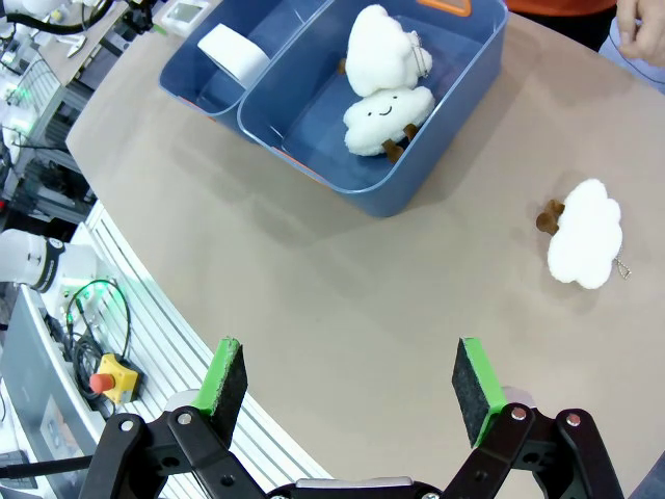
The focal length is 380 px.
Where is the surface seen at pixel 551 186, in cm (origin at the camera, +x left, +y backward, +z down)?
(-22.7, -34.4, -7.3)

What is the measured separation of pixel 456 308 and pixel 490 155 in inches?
6.63

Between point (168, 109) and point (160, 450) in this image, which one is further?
point (168, 109)

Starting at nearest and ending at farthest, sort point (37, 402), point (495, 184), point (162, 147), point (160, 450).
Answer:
point (160, 450), point (495, 184), point (162, 147), point (37, 402)

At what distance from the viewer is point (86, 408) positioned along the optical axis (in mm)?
668

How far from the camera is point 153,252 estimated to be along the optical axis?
1.689 ft

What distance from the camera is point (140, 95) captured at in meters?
0.630

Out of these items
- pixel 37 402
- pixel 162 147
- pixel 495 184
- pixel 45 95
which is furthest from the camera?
pixel 45 95

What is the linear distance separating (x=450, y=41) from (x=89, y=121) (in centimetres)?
75.5

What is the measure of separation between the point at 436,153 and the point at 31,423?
47.73 inches

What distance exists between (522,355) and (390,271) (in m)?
0.159

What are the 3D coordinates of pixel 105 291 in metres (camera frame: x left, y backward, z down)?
(0.519, -0.752, 0.079)

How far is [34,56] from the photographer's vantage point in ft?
4.853

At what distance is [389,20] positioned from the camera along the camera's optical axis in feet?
1.180

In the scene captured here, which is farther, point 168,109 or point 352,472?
point 168,109

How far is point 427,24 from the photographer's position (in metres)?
0.423

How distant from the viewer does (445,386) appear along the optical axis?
0.343 metres

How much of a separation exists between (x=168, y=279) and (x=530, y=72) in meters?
0.544

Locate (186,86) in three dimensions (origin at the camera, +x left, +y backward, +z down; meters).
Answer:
(0.226, -0.513, -0.262)

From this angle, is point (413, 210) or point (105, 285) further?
point (105, 285)

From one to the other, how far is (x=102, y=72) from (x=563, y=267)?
3349mm

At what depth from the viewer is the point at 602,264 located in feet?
0.915

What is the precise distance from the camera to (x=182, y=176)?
0.525 metres
